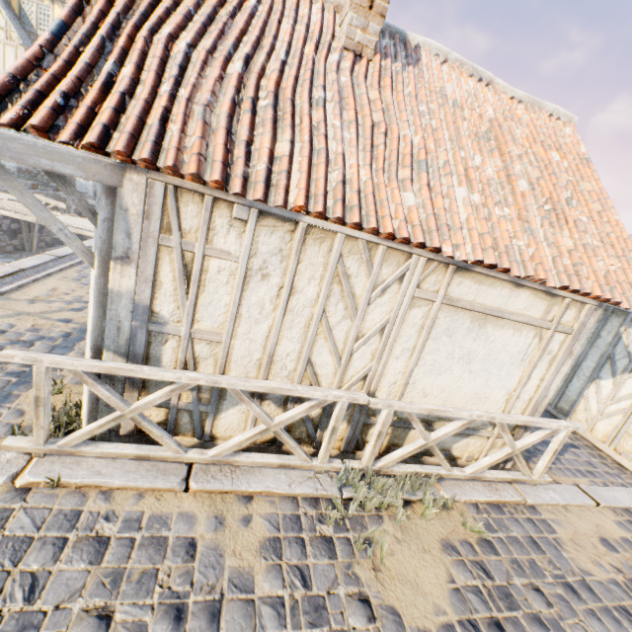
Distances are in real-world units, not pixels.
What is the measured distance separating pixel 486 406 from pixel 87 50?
19.8ft

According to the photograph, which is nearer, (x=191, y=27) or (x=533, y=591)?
(x=533, y=591)

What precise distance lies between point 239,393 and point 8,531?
79.7 inches

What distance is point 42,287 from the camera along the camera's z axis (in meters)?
6.59

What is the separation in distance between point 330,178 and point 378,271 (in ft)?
3.55

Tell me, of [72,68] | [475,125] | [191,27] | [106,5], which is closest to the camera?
[72,68]

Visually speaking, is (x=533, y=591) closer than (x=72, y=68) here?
No

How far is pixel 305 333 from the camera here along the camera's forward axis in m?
3.54

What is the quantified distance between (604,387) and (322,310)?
732cm

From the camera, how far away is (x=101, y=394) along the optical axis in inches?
117

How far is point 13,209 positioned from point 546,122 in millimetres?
15540

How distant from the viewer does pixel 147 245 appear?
2873mm

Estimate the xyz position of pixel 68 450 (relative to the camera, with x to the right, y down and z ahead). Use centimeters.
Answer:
(-242, 132, 309)

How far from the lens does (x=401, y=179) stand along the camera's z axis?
11.9 feet

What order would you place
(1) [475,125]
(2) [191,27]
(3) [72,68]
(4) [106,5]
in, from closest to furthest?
(3) [72,68]
(4) [106,5]
(2) [191,27]
(1) [475,125]

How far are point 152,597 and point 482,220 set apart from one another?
478 cm

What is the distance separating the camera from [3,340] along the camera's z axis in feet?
15.3

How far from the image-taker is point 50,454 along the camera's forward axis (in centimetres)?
313

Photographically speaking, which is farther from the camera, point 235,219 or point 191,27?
point 191,27

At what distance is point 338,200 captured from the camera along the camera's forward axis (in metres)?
3.07

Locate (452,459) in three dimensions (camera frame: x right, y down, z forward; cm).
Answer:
(205, 215, 473)

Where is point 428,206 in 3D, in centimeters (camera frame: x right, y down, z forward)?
(125, -121, 352)

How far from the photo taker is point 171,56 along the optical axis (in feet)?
10.4
